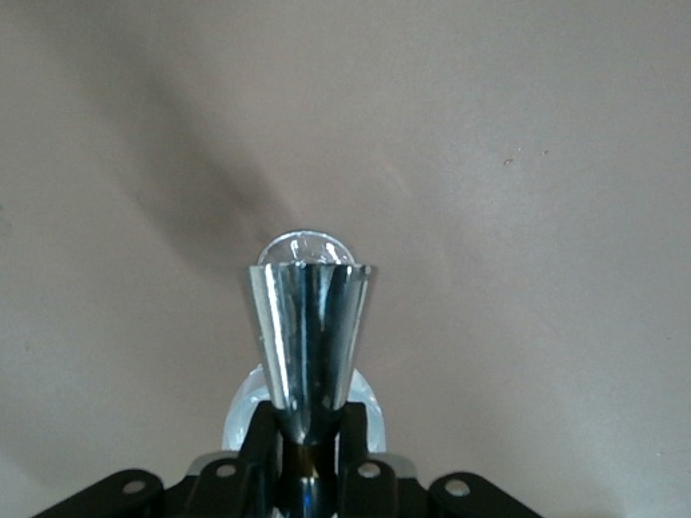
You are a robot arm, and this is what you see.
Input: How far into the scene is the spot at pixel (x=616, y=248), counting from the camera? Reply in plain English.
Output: I'd say 0.368 meters.
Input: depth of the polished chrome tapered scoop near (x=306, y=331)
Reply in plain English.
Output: About 0.132 meters.
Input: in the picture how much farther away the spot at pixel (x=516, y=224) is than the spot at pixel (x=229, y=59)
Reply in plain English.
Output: 0.067 meters more distance.
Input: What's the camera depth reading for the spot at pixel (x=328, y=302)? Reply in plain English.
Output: Estimated at 0.131 meters.
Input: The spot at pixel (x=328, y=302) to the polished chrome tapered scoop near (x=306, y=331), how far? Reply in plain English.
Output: ~0.009 meters
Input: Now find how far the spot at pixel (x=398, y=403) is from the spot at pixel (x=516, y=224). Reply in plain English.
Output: That's roughly 0.185 meters.
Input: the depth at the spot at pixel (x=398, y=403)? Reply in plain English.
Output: 0.442 meters from the camera.
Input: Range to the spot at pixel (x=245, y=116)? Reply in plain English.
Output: The spot at pixel (x=245, y=116) sits about 0.305 meters away.
